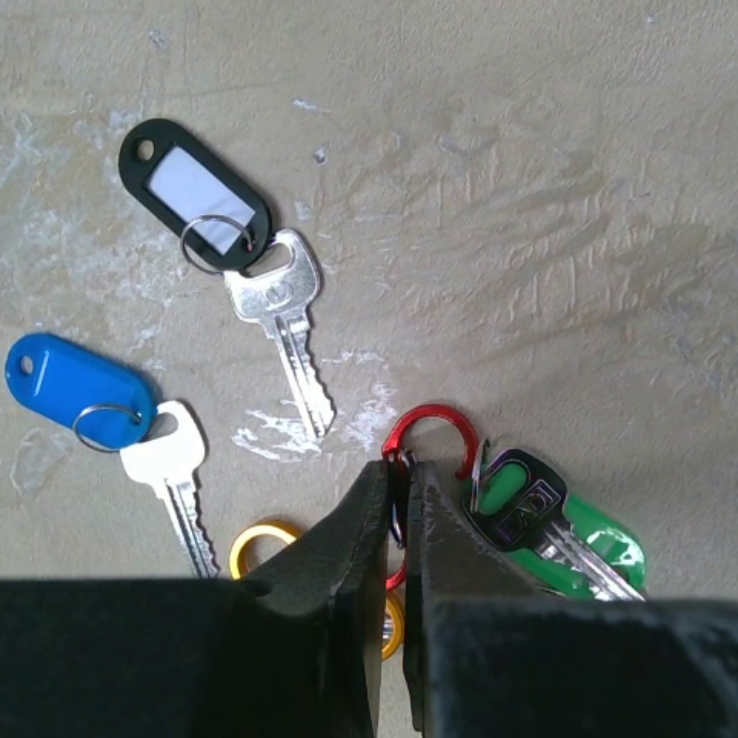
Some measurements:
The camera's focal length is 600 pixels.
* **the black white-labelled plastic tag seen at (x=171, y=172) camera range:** 0.153 m
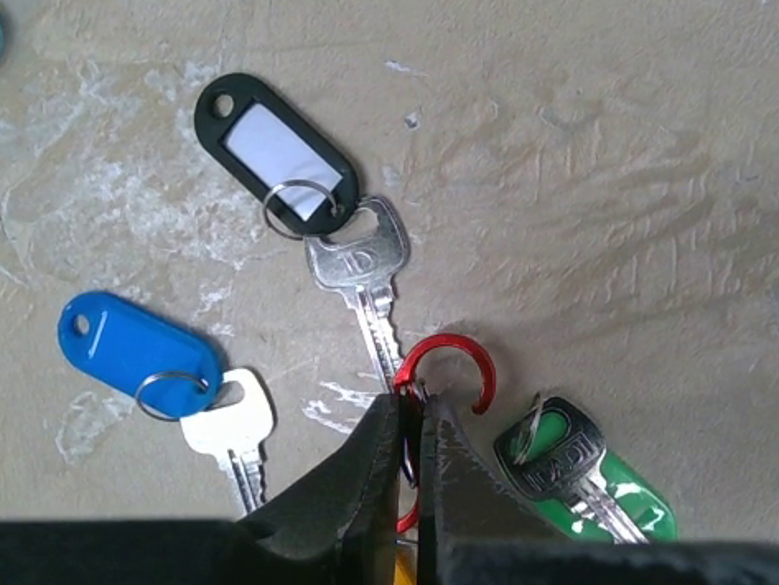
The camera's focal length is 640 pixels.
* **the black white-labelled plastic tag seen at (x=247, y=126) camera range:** 0.156 m
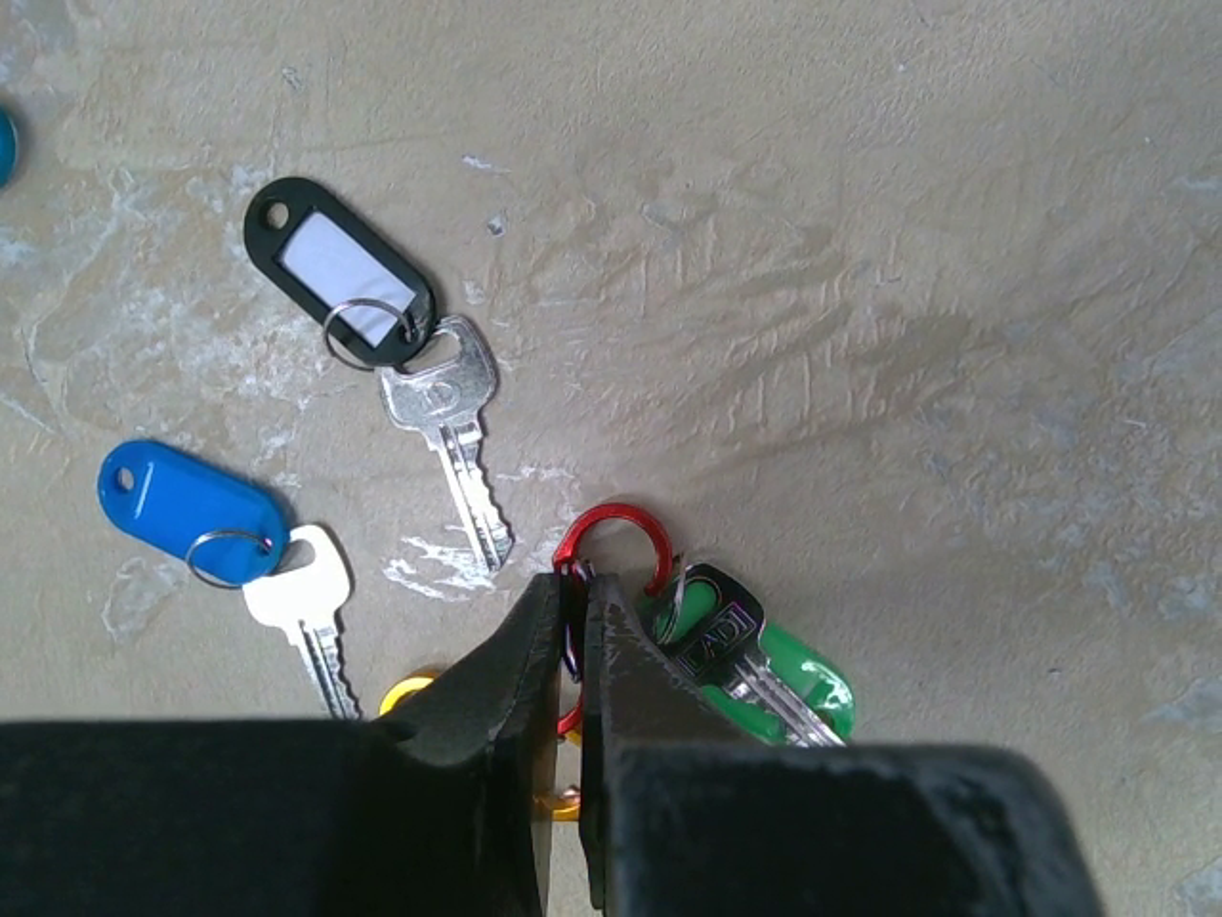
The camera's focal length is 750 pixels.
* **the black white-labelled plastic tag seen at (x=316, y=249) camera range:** 0.154 m
